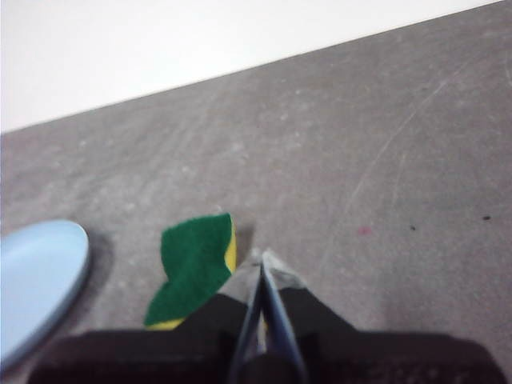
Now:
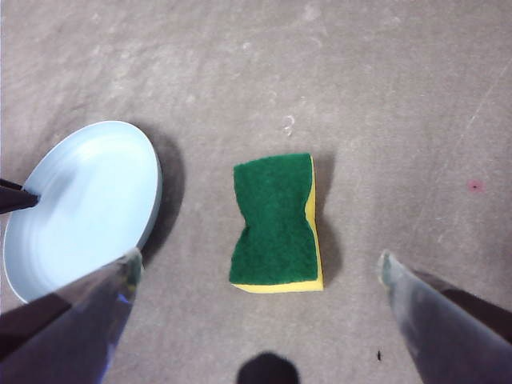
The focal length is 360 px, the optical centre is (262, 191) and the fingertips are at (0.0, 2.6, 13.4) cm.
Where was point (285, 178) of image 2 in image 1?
[207, 231]
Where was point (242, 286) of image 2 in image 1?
[156, 327]
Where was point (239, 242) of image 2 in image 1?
[159, 292]
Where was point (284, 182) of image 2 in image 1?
[206, 234]
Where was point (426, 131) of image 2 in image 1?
[323, 202]
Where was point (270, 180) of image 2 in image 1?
[193, 234]
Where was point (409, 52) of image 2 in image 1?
[308, 160]
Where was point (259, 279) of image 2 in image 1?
[175, 312]
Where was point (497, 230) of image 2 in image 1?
[386, 257]
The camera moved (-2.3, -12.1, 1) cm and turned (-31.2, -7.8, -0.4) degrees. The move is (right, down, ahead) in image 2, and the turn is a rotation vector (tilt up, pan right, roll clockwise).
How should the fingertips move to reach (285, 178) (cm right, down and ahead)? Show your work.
Match in image 1: (207, 231)
Lens distortion: small
Without the rotation = (207, 231) rotated by (31.2, 7.8, 0.4) degrees = (255, 24)
Parallax in y = 24 - 178 = -154 px
Pixels from centre = 24 - 191 = -167 px
Depth = (focal length * move down - pixels from centre * move ahead) / parallax = (360 * (-12.1) - (-167) * 1) / (-154) = (-4356 - (-167)) / (-154) = -4189 / (-154) = 27.2 cm
Right of the camera = (x - centre x) * depth / focal length = (285 - 262) * 27.2 / 360 = 1.7 cm
Down from the camera = (y - centre y) * depth / focal length = (178 - 191) * 27.2 / 360 = -1.0 cm
From the fingertips = (right, down, depth) - fingertips = (1.7, -1.0, 27.2) - (0.0, 2.6, 13.4) = (1.7, -3.6, 13.8) cm
If I closed now, would that point be between the fingertips? no
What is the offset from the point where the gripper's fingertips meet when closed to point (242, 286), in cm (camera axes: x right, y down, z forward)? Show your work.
Match in image 1: (156, 327)
Lens distortion: small
Without the rotation = (156, 327) rotated by (31.2, 7.8, 0.4) degrees = (212, 123)
Parallax in y = 123 - 286 = -163 px
Pixels from centre = 123 - 191 = -68 px
Depth = (focal length * move down - pixels from centre * move ahead) / parallax = (360 * (-12.1) - (-68) * 1) / (-163) = (-4356 - (-68)) / (-163) = -4288 / (-163) = 26.3 cm
Right of the camera = (x - centre x) * depth / focal length = (242 - 262) * 26.3 / 360 = -1.5 cm
Down from the camera = (y - centre y) * depth / focal length = (286 - 191) * 26.3 / 360 = 6.9 cm
From the fingertips = (right, down, depth) - fingertips = (-1.5, 6.9, 26.3) - (0.0, 2.6, 13.4) = (-1.5, 4.3, 12.9) cm
If I closed now, would that point be between the fingertips? no
